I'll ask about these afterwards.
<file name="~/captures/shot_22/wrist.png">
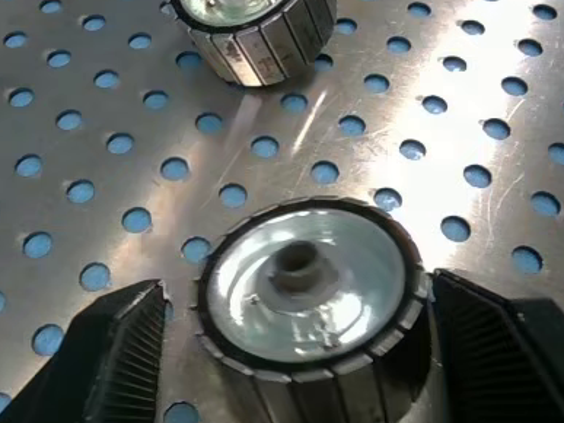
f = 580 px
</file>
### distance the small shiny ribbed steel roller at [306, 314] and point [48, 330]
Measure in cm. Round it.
around 6 cm

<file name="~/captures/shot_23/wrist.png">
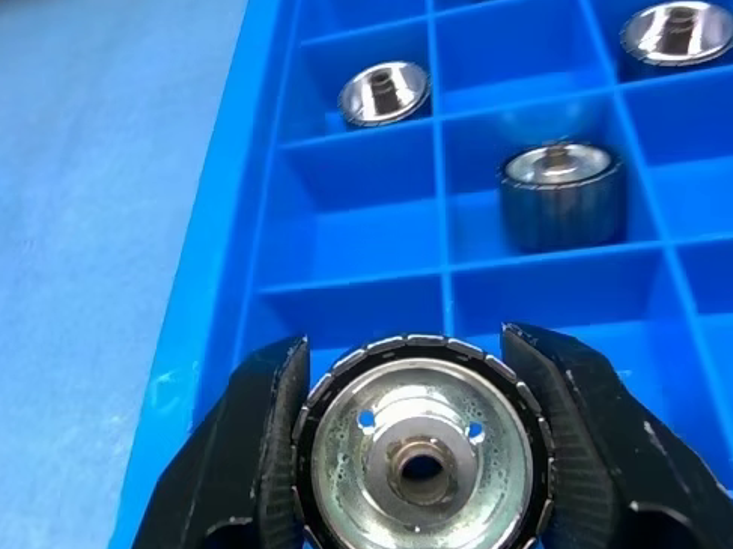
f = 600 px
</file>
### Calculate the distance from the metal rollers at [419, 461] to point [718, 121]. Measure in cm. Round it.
around 15 cm

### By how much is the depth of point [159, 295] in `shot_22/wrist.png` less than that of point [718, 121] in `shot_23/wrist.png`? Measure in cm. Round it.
7 cm

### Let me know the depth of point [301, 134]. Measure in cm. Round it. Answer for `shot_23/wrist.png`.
around 21 cm

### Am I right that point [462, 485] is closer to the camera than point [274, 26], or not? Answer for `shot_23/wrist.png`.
yes

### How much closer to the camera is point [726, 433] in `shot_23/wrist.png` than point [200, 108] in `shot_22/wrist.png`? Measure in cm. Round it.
3 cm

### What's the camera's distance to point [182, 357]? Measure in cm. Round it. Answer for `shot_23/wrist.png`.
around 13 cm

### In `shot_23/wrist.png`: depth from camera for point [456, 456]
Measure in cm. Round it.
around 9 cm

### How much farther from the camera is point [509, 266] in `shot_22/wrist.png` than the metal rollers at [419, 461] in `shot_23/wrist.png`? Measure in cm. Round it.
3 cm

